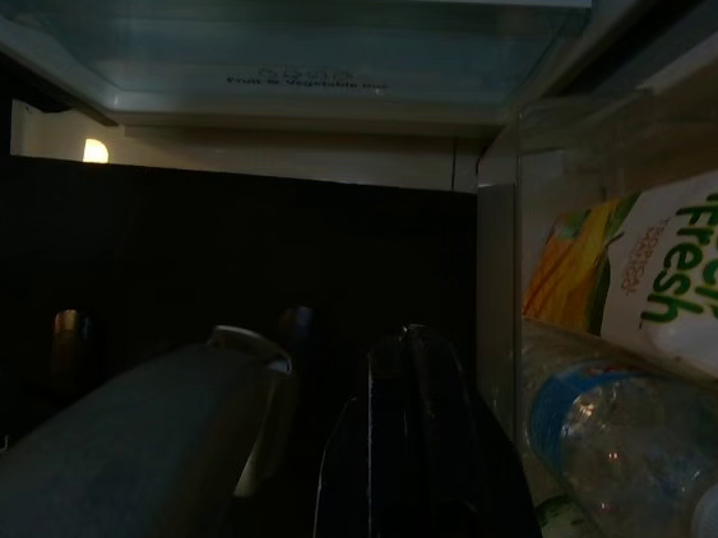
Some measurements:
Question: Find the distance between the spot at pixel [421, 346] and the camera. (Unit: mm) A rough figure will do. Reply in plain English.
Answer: The spot at pixel [421, 346] lies at roughly 90 millimetres from the camera.

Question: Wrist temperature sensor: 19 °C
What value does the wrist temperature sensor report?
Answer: The wrist temperature sensor reports 19 °C.

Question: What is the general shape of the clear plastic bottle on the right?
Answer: Roughly cylindrical.

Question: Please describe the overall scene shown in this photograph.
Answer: The photograph is a dim view into the lower part of a refrigerator, with a translucent drawer at the top and a clear door shelf on the right. The door shelf holds a carton and a clear plastic bottle. Dark shapes, which may belong to a gripper, fill much of the foreground.

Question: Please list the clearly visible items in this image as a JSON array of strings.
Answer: ["translucent refrigerator drawer", "clear door shelf", "white carton with green lettering", "clear plastic bottle with a blue band"]

